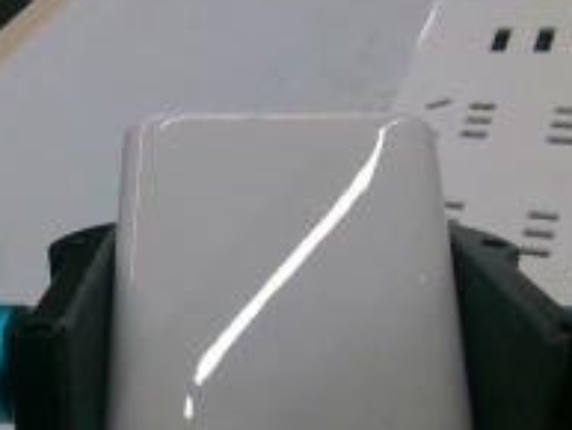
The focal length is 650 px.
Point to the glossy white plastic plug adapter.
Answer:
[280,286]

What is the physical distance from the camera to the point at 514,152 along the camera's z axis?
0.203 m

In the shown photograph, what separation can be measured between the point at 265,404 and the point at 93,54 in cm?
33.5

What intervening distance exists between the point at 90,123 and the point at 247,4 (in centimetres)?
10.7

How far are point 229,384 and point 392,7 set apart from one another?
276 millimetres

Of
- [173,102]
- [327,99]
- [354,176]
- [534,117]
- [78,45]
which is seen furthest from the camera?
[78,45]

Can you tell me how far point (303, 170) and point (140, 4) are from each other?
0.341m

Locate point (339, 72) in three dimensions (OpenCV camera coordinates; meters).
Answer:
(0.023, -0.063, 0.299)

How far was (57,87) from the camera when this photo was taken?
0.359 meters

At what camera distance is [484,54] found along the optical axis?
235 millimetres

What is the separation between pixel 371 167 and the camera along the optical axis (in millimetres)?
88

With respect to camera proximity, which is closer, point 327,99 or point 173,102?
point 327,99

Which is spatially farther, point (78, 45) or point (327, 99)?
point (78, 45)

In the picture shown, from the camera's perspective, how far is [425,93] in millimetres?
230

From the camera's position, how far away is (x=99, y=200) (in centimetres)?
28.7

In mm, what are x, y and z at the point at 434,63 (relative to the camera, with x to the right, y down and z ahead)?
(51, -53, 239)

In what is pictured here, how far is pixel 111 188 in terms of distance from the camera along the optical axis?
0.950 feet

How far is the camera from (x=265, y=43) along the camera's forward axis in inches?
13.01
